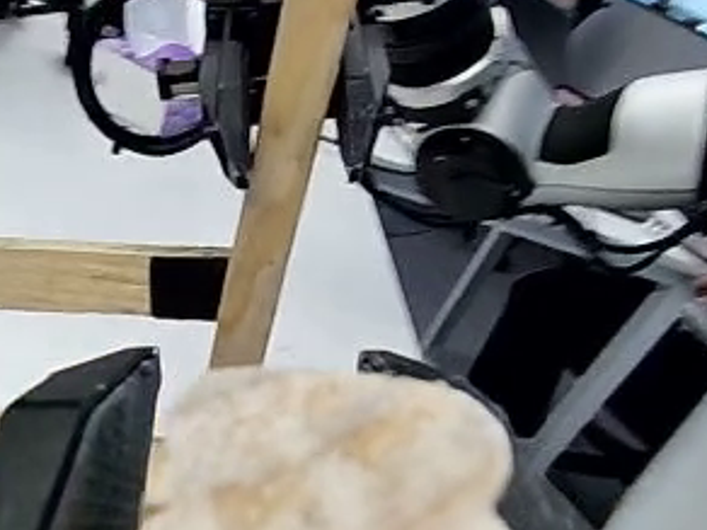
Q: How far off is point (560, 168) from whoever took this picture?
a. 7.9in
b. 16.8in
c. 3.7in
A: b
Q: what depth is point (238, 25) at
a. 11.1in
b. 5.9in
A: a
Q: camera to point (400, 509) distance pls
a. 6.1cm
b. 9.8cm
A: a
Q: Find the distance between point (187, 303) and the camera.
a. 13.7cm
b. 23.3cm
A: b
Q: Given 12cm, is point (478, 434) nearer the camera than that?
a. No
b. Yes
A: b
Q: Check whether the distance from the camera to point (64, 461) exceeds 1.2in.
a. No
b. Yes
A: b
